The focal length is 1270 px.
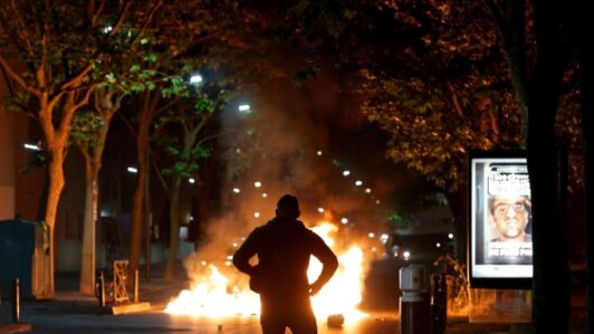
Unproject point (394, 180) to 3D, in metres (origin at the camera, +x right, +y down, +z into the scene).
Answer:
(4.16, 0.57, 53.90)

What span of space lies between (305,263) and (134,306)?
19.4 meters

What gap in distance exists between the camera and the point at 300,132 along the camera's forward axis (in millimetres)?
47878

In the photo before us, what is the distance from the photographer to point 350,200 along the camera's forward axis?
207 feet

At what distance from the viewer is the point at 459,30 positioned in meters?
25.5

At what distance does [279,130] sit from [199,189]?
24.7 m

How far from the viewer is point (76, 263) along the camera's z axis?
5853cm

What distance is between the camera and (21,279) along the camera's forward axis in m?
29.8

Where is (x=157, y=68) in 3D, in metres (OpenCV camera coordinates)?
(-3.60, -2.54, 32.90)

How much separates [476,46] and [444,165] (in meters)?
8.20

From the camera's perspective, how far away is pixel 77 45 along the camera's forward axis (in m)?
28.8

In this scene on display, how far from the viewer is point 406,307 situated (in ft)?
26.0

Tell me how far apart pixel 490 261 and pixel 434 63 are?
28.9ft

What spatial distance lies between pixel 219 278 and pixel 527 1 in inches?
583

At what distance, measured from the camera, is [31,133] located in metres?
51.3

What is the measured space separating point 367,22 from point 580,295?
15.3 metres

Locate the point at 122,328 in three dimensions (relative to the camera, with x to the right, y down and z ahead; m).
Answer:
(-3.16, 2.92, 22.87)

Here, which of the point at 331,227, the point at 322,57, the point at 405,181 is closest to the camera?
the point at 322,57

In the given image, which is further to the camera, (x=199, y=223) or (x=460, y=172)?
(x=199, y=223)

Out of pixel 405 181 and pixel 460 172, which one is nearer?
pixel 460 172

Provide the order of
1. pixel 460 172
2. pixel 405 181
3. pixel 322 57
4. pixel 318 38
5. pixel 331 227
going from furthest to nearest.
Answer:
pixel 405 181 > pixel 331 227 > pixel 460 172 > pixel 322 57 > pixel 318 38

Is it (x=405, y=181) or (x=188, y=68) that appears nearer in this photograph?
(x=188, y=68)

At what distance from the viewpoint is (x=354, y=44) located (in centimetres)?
2812
